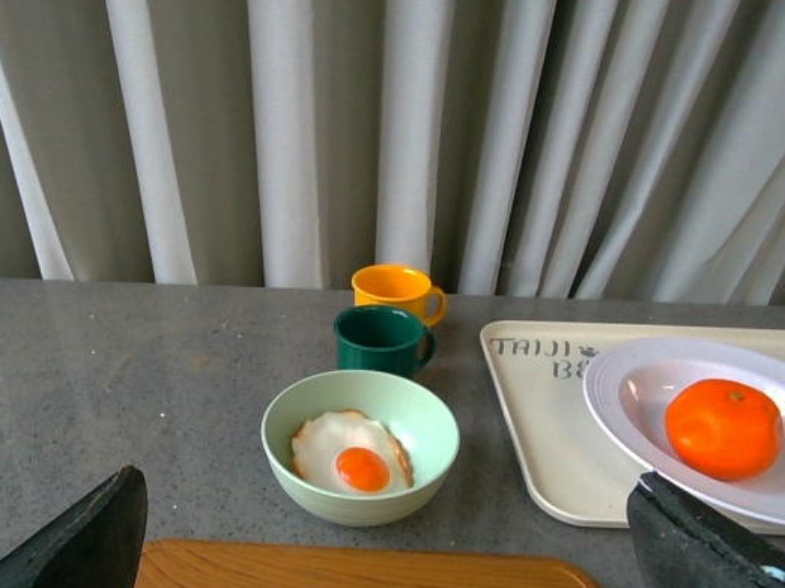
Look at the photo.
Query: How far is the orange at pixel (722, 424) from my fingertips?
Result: 40.0 cm.
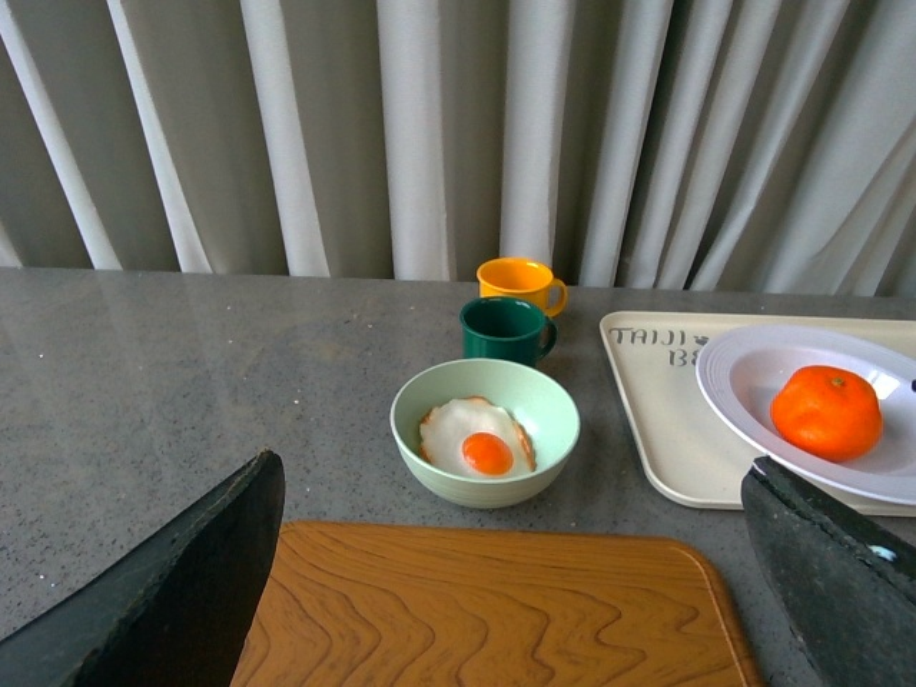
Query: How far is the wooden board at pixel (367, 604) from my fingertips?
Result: 25.0 cm.
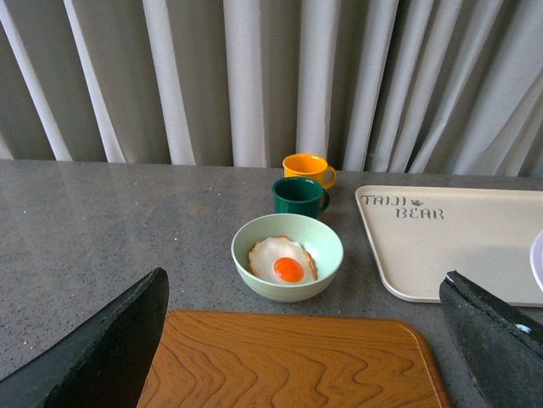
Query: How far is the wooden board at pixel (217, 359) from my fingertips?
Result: 25.0 cm.
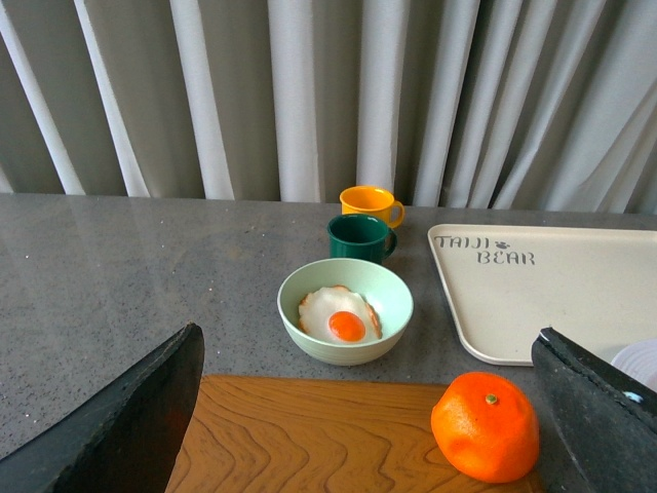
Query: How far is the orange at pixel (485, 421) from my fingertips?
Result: 21.7 cm.
